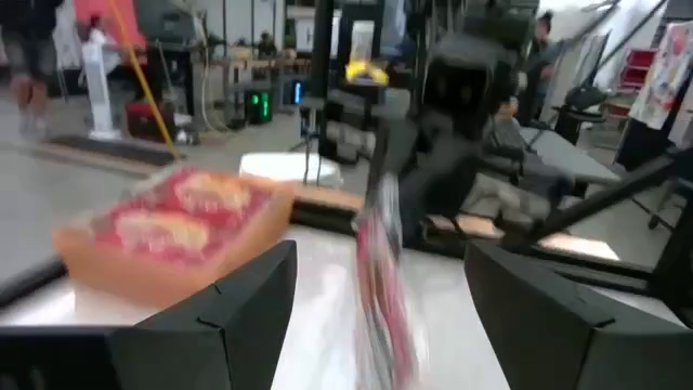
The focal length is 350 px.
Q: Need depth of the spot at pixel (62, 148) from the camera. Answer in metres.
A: Approximately 3.266 m
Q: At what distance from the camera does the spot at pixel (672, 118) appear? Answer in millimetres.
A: Approximately 3184 mm
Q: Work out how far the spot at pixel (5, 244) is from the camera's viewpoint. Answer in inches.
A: Approximately 72.3 in
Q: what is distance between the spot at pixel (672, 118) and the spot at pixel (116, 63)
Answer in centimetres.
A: Approximately 546.9 cm
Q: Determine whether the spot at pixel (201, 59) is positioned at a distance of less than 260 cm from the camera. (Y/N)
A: N
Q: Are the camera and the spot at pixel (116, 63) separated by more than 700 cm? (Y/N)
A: N
